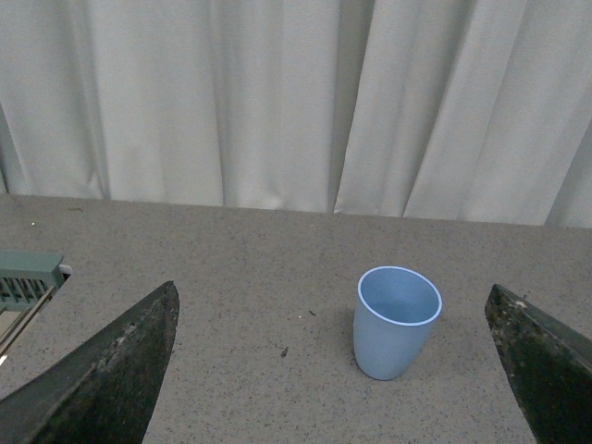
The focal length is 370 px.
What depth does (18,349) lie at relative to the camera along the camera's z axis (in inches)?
15.62

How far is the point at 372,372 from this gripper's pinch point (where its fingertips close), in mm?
317

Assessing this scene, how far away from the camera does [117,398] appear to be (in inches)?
2.82

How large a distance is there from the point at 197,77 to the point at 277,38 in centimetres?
12.9

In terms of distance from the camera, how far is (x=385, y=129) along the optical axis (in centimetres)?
58.1

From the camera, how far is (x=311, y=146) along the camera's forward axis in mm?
600

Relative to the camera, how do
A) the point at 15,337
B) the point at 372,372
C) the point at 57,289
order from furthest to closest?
the point at 57,289, the point at 15,337, the point at 372,372

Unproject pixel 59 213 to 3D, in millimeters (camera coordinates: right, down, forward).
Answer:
(-399, -24, 619)

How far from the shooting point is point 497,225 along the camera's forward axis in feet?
2.215

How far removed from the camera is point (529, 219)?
668mm

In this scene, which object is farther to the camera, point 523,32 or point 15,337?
point 523,32

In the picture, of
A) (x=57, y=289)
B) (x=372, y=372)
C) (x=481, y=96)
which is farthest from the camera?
(x=481, y=96)

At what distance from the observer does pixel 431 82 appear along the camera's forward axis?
21.77 inches

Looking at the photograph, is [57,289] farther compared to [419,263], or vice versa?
[419,263]

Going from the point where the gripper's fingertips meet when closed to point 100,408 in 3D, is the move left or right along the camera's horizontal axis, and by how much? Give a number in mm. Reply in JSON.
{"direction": "left", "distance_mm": 45}

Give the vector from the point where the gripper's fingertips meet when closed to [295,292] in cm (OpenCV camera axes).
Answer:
(-0.9, 6.5, 38.9)

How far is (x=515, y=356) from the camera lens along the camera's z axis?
0.086 m

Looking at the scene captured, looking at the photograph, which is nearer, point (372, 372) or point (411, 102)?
point (372, 372)

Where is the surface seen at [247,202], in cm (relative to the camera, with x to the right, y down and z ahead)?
(-8.8, -4.6, 67.2)

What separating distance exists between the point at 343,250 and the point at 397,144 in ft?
0.647

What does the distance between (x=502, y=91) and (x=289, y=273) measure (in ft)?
1.398

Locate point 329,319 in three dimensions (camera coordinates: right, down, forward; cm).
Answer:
(4.2, 11.4, 45.6)

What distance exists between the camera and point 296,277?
0.517m

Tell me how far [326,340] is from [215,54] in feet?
1.402

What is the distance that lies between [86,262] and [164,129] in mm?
233

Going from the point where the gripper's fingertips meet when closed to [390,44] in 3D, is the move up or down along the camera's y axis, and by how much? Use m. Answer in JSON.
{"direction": "up", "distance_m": 0.275}

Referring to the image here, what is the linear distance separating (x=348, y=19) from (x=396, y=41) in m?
0.074
